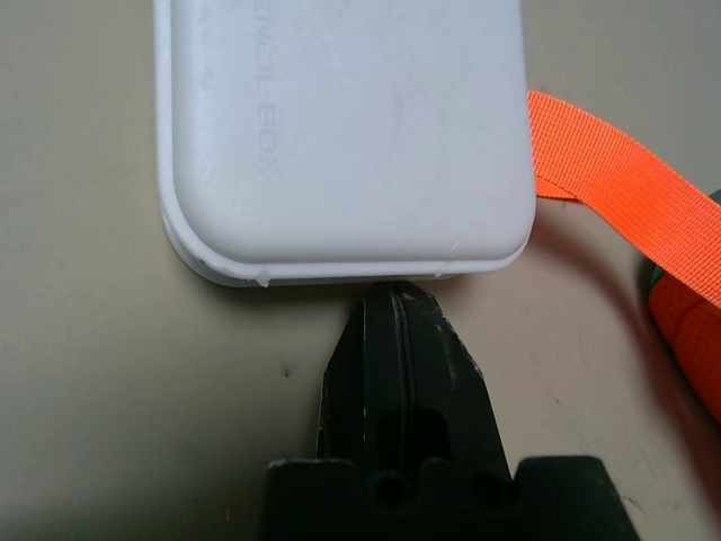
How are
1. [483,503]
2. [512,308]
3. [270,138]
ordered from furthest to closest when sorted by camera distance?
[512,308] → [270,138] → [483,503]

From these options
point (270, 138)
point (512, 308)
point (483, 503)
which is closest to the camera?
point (483, 503)

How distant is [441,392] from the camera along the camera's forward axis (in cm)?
8.3

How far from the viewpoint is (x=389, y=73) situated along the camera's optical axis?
98 mm

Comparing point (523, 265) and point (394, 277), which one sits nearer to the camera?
point (394, 277)

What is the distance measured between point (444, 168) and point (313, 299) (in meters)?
0.05

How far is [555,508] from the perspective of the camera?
60mm

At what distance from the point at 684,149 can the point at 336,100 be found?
0.780ft

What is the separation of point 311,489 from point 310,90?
7.4 cm

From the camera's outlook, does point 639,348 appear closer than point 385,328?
No

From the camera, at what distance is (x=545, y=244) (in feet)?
0.57

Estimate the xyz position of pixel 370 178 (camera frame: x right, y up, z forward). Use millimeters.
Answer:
(3, 19, 94)

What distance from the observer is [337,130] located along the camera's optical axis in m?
0.09

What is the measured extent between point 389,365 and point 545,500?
1.41 inches

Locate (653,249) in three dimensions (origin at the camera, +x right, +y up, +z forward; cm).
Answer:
(10.6, 0.7, 15.5)

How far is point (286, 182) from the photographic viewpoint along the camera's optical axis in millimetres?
89

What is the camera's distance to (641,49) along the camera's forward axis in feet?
0.83

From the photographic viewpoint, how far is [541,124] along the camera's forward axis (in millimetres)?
152

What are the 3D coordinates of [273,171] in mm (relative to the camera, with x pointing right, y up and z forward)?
(-16, 19, 88)

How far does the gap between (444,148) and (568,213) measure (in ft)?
0.37

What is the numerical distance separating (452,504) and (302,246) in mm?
53

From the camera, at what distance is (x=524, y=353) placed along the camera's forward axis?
0.15 m

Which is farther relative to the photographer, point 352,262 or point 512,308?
point 512,308
